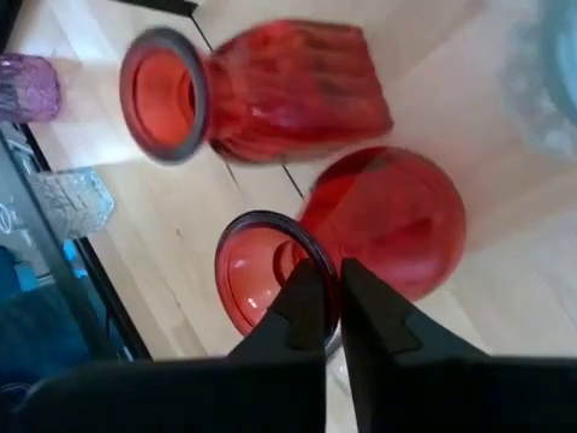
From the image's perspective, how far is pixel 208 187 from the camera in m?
0.317

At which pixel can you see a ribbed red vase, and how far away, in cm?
(267, 89), 12.2 cm

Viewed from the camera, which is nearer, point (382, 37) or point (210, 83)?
point (210, 83)

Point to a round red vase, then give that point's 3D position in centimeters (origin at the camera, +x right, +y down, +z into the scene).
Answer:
(386, 229), at (3.3, 0.4, 13.3)

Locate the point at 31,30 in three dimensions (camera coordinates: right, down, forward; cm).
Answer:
(-27.0, -19.5, 40.6)

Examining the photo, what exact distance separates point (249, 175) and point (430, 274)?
17.3 centimetres

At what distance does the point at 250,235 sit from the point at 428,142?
0.350 ft

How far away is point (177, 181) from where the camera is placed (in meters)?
0.335

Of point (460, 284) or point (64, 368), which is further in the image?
point (64, 368)

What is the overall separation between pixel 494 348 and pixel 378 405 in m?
0.190

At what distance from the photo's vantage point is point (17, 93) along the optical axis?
0.387 m

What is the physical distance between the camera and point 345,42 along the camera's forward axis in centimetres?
16.0

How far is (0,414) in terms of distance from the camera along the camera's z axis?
2.115 ft

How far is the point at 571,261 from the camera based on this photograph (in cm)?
19.3

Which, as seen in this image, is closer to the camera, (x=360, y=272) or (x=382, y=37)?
(x=360, y=272)

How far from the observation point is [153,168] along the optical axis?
34.8 cm

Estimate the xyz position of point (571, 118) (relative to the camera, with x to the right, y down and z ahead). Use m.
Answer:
(0.107, -0.037, 0.147)

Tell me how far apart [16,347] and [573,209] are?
84.6cm

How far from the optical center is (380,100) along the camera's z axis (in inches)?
6.75
